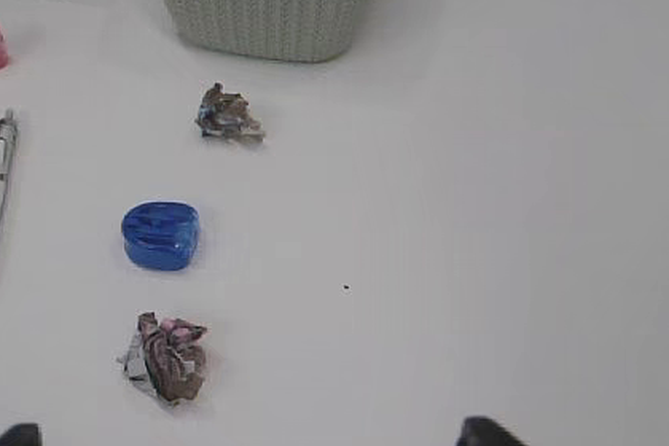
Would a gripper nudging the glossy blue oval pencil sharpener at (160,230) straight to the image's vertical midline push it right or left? Right
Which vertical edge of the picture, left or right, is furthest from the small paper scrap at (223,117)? Right
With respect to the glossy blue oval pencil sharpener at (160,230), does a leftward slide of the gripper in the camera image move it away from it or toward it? Toward it
